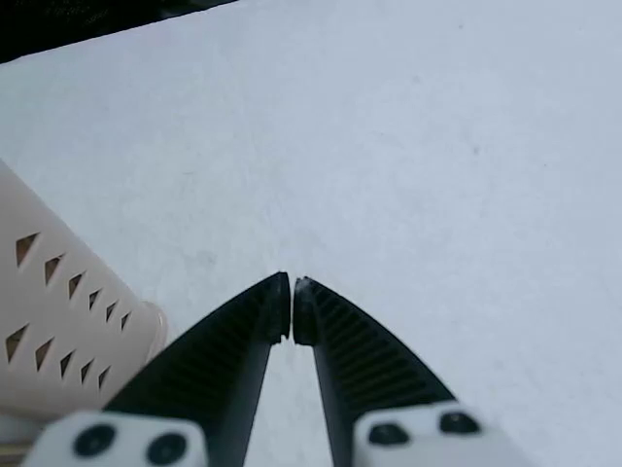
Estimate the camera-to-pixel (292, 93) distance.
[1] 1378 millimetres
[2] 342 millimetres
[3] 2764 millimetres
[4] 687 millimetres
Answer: 2
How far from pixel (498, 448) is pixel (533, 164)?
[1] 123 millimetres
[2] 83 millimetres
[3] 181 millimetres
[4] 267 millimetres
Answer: 4
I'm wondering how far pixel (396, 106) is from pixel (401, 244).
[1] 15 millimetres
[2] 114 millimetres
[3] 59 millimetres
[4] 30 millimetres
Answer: 2
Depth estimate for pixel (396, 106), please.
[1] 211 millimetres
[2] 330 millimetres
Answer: 2
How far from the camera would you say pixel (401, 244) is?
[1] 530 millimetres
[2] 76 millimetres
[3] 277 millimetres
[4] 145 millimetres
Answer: 3
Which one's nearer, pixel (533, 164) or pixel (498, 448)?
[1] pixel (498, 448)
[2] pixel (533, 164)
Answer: 1
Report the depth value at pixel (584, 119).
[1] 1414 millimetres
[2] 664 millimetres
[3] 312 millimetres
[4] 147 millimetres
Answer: 3
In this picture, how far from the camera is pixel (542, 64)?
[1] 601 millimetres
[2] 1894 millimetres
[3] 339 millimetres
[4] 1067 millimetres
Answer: 3
